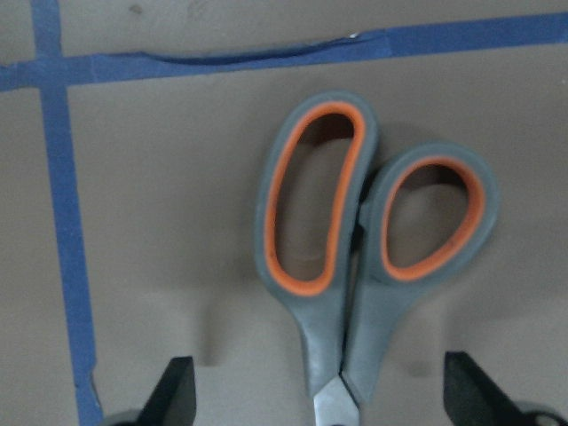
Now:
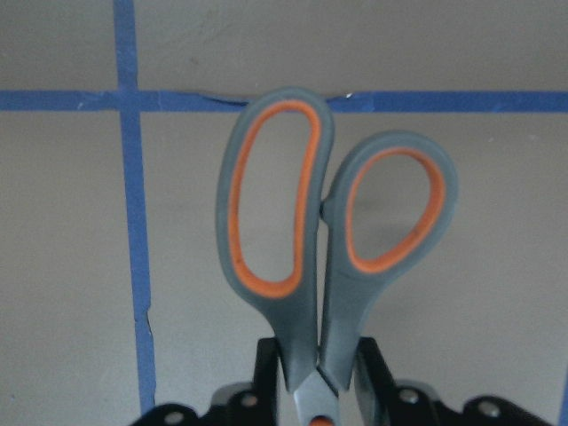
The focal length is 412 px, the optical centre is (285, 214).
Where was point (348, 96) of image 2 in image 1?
[353, 36]
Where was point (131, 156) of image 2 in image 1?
[58, 149]
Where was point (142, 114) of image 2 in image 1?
[70, 89]
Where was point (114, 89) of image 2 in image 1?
[30, 59]
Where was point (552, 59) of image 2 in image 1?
out of view
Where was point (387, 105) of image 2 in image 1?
[408, 45]
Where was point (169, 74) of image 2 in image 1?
[103, 32]
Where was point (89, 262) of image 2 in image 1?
[7, 304]
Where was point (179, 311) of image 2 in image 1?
[137, 368]
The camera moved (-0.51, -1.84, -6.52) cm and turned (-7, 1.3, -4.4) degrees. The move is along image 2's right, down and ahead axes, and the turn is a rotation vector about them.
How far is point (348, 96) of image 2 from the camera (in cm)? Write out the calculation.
In image 1: (353, 36)
Lens distortion: small
Without the rotation = (353, 36) rotated by (7, -1.3, 4.4) degrees = (364, -21)
Shift in y = -21 - 96 = -117 px
Pixels from centre = -21 - 214 = -235 px
Depth = (focal length * move down - pixels from centre * move ahead) / shift = (412 * (-1.84) - (-235) * (-6.52)) / (-117) = (-758.08 - 1532.2) / (-117) = -2290.28 / (-117) = 19.6 cm
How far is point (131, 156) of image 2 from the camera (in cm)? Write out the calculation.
In image 1: (58, 149)
Lens distortion: small
Without the rotation = (58, 149) rotated by (7, -1.3, 4.4) degrees = (46, 76)
Shift in x = 46 - 131 = -85 px
Pixels from centre = 46 - 285 = -239 px
Depth = (focal length * move right - pixels from centre * move ahead) / shift = (412 * (-0.51) - (-239) * (-6.52)) / (-85) = (-210.12 - 1558.28) / (-85) = -1768.4 / (-85) = 20.8 cm
